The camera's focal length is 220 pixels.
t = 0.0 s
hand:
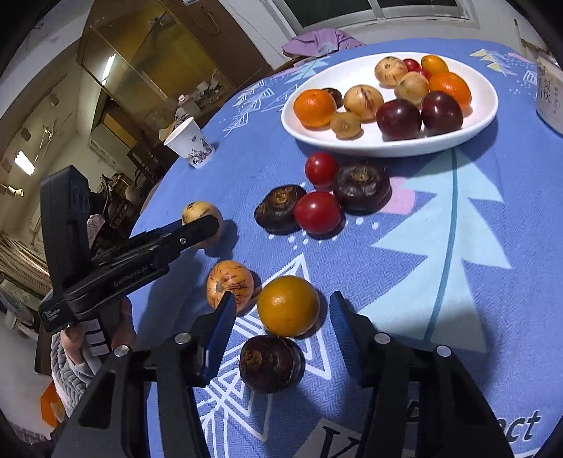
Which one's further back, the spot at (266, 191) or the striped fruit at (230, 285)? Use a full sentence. Seen from the camera, of the spot at (266, 191) and the striped fruit at (230, 285) the further one is the spot at (266, 191).
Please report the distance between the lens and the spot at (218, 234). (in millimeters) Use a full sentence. The estimated depth of the spot at (218, 234) from the camera is 195 millimetres.
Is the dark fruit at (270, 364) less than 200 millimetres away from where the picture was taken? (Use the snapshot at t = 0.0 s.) Yes
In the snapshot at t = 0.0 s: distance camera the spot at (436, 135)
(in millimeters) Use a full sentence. Relative to the camera, the spot at (436, 135) sits at a depth of 136 millimetres.
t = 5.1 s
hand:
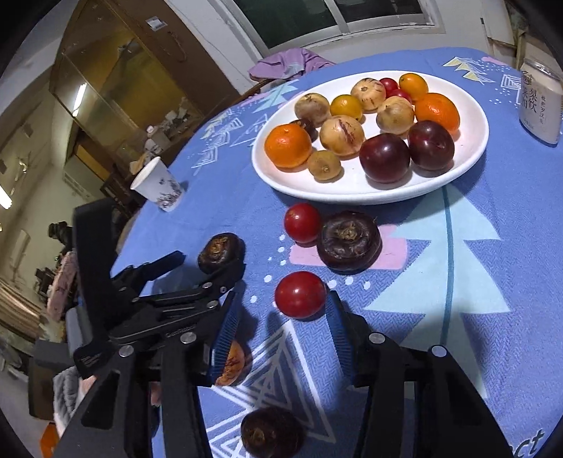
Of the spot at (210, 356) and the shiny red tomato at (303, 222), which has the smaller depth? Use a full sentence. Between the spot at (210, 356) and the shiny red tomato at (303, 222), the lens is nearest to the spot at (210, 356).
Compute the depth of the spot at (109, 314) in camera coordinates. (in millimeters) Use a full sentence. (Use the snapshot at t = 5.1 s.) The z-distance from the camera to the spot at (109, 314) is 99 millimetres.
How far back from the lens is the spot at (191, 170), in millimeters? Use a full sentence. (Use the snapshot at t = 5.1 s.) From the look of it, the spot at (191, 170) is 422 millimetres from the camera.
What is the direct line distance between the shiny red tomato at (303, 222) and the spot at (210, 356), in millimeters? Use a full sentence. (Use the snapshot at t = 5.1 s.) The distance of the shiny red tomato at (303, 222) from the spot at (210, 356) is about 113 millimetres.
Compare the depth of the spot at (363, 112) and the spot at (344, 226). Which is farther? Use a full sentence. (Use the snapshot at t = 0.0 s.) In terms of distance to the camera, between the spot at (363, 112) and the spot at (344, 226) the larger belongs to the spot at (363, 112).
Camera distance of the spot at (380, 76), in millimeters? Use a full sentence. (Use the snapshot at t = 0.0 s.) The distance from the camera to the spot at (380, 76) is 210 millimetres.
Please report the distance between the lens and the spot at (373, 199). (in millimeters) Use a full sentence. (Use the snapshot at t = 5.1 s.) The spot at (373, 199) appears at a camera distance of 126 millimetres.
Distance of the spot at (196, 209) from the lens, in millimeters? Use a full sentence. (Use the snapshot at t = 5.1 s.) In camera coordinates, the spot at (196, 209) has a depth of 306 millimetres.
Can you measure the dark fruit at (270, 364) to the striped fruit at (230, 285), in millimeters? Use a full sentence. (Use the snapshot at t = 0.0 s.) The distance from the dark fruit at (270, 364) to the striped fruit at (230, 285) is 62 millimetres.
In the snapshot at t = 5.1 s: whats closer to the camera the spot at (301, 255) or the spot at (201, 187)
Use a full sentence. Comparing the spot at (301, 255) and the spot at (201, 187), the smaller distance from the camera belongs to the spot at (301, 255).
